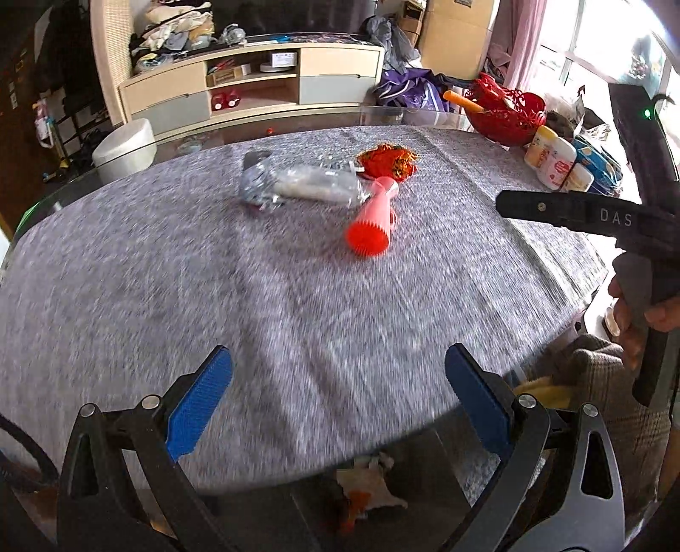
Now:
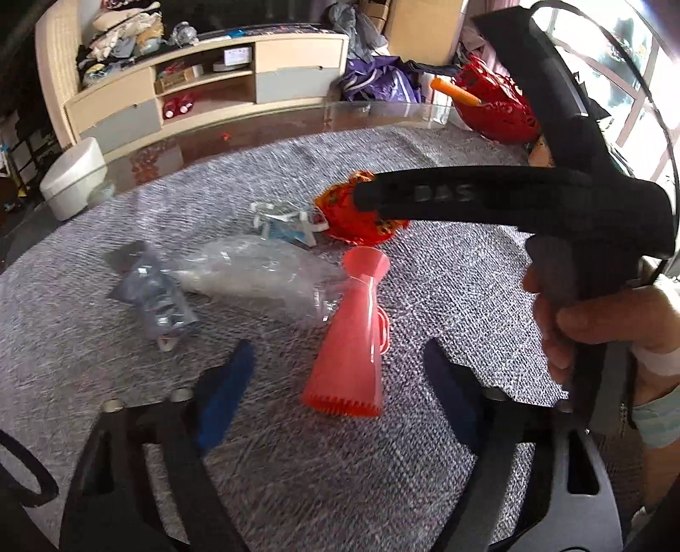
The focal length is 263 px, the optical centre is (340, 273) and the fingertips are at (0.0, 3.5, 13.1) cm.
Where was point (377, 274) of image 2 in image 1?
[391, 191]
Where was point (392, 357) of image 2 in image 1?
[398, 234]
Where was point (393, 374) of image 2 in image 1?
[398, 242]
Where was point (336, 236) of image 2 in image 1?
[368, 176]
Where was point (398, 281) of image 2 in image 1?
[404, 203]
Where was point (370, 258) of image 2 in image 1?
[387, 182]
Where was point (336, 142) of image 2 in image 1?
[371, 132]
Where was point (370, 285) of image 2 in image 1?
[386, 193]
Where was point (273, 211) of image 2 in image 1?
[331, 161]
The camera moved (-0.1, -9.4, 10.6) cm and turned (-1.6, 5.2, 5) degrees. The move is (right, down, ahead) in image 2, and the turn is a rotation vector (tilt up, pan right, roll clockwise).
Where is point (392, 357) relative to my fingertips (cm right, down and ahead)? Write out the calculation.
Same point in image 1: (398, 234)
Lens distortion: small
Without the rotation = (398, 234) rotated by (1.6, -5.2, -5) degrees = (370, 223)
Disparity in y = 223 − 357 = -134 px
Pixels from centre = 223 − 273 = -50 px
Depth = (focal length × move down − pixels from centre × move ahead) ÷ disparity = (263 × (-9.4) − (-50) × 10.6) ÷ (-134) = (-2472.2 − (-530)) ÷ (-134) = -1942.2 ÷ (-134) = 14.5 cm
Right of the camera ≈ 3.0 cm
Down from the camera ≈ 4.9 cm
Offset = (right, down, depth) − fingertips = (3.0, 4.9, 14.5) − (0.0, 3.5, 13.1) = (3.0, 1.4, 1.4) cm
Would closing now pinch that exact spot? maybe
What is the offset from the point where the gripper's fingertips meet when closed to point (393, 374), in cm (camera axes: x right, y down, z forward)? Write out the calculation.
Same point in image 1: (398, 242)
Lens distortion: small
Without the rotation = (398, 242) rotated by (1.6, -5.2, -5) degrees = (370, 231)
Disparity in y = 231 − 374 = -143 px
Pixels from centre = 231 − 273 = -42 px
Depth = (focal length × move down − pixels from centre × move ahead) ÷ disparity = (263 × (-9.4) − (-42) × 10.6) ÷ (-143) = (-2472.2 − (-445.2)) ÷ (-143) = -2027 ÷ (-143) = 14.2 cm
Right of the camera ≈ 3.0 cm
Down from the camera ≈ 5.8 cm
Offset = (right, down, depth) − fingertips = (3.0, 5.8, 14.2) − (0.0, 3.5, 13.1) = (3.0, 2.3, 1.1) cm
Would closing now pinch that exact spot? no
